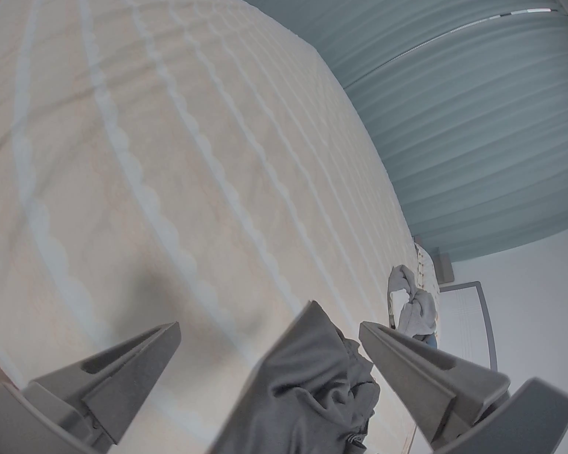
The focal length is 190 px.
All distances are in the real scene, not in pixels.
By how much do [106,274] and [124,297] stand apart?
1.8 cm

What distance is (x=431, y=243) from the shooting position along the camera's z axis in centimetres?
145.4

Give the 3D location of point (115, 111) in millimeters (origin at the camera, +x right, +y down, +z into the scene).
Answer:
(-139, -100, 110)

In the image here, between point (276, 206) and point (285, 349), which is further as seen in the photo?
point (276, 206)

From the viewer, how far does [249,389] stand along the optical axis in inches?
5.27

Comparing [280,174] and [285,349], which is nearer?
[285,349]

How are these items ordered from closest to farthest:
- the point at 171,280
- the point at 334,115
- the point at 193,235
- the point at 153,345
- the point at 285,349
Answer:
the point at 153,345 → the point at 171,280 → the point at 193,235 → the point at 285,349 → the point at 334,115

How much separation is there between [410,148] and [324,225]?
134.9 centimetres

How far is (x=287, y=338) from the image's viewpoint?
7.00 inches

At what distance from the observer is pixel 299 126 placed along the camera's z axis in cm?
34.3

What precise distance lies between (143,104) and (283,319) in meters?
0.254

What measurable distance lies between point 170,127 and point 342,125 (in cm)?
60.7

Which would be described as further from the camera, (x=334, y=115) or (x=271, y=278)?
(x=334, y=115)

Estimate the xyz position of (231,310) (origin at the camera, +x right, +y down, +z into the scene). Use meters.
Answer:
(-0.044, 0.071, 0.149)

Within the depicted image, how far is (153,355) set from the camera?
5.9cm

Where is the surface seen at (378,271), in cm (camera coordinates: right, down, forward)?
(24.1, 11.0, 45.2)

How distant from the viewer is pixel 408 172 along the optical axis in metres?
1.281

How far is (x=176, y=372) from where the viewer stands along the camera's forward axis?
10.0 cm

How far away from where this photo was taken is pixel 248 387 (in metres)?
0.135

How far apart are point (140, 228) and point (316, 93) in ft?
1.965

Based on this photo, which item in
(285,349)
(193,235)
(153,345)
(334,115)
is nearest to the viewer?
(153,345)

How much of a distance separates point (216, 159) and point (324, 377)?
27.2 centimetres

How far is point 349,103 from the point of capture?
0.939m
